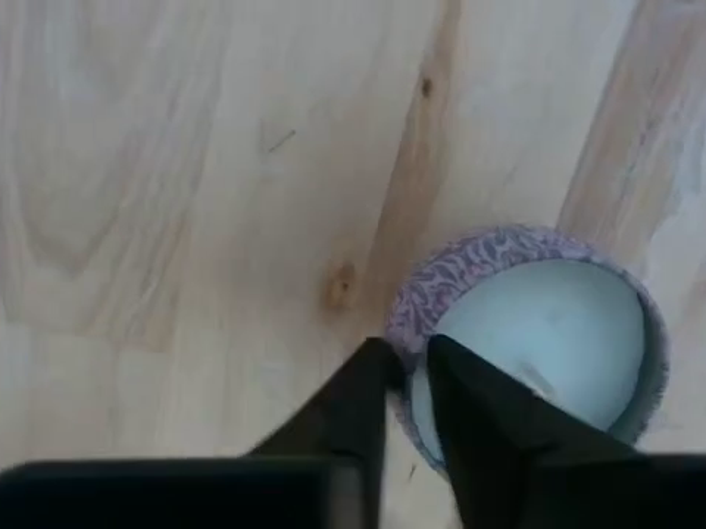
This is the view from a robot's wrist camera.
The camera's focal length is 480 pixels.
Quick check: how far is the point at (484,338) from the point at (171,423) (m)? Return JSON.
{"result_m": 0.095}
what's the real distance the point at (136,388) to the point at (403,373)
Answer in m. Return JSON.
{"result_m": 0.084}
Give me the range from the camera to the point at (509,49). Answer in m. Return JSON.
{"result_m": 0.119}
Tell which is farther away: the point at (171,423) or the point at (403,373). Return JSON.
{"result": "point at (171,423)"}
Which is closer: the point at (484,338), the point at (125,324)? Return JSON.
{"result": "point at (484,338)"}
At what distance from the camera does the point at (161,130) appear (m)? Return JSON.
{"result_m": 0.119}
